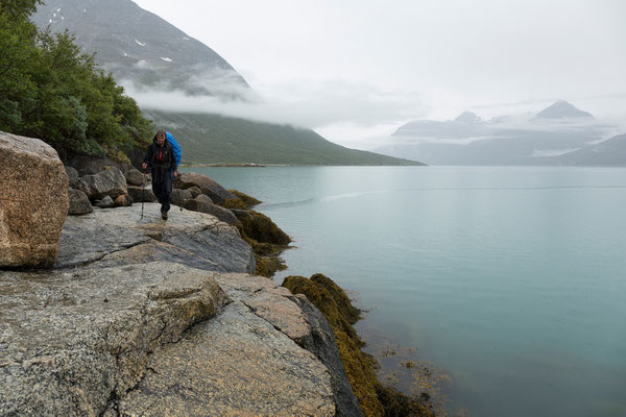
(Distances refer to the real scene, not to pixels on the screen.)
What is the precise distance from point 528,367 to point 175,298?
12.2 m

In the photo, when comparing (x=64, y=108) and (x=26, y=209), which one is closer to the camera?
(x=26, y=209)

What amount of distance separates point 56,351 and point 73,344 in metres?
0.20

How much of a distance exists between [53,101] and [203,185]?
1421 cm

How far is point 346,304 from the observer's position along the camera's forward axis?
15.1 metres

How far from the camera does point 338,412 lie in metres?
5.54

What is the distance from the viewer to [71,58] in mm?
36156

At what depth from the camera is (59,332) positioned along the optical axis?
448 cm

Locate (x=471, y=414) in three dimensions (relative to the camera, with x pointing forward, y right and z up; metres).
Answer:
(9.70, 4.34, -5.66)

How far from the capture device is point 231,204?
37.4 metres

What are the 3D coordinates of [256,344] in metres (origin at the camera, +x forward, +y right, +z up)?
(5.98, -0.96, -2.31)

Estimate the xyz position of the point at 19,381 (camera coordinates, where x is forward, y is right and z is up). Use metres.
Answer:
(3.54, -2.94, -1.73)

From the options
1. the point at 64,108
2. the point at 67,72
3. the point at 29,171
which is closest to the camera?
the point at 29,171

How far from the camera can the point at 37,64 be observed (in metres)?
27.7

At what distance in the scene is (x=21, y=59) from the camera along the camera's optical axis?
74.6ft

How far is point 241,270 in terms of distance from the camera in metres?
12.9

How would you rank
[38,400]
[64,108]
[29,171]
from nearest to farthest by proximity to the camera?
1. [38,400]
2. [29,171]
3. [64,108]

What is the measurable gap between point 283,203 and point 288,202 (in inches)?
74.5

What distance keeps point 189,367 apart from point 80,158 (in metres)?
34.3

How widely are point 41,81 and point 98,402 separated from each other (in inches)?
1399

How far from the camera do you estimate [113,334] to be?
473 centimetres

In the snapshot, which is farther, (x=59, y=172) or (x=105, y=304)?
(x=59, y=172)

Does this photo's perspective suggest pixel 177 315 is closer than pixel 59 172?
Yes
